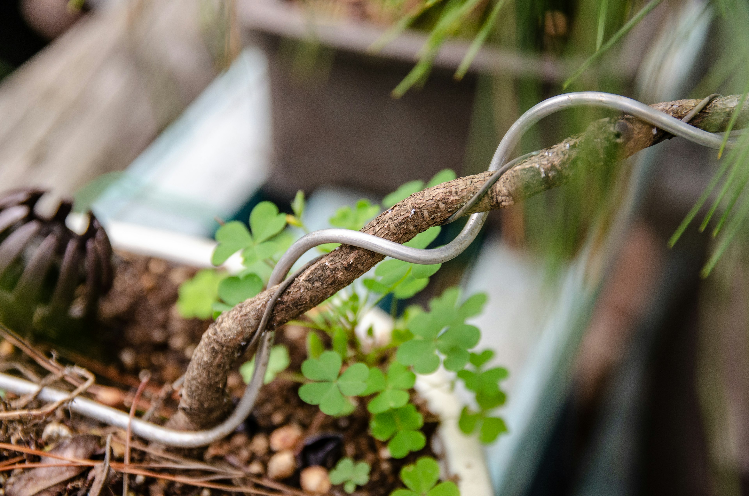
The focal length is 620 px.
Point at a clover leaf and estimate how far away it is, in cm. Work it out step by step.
Location: (442, 333)
Edge pixels: (413, 369), (479, 294)
Span in pixels = sqrt((479 - 413)**2 + (369 - 294)**2) = 100 px
True span ~ 2.5 cm
Distance = focal length * true span / span in pixels = 620 * 2.5 / 100 = 15.5 cm
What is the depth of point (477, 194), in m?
0.112
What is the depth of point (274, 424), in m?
0.185
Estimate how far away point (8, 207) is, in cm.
17.7
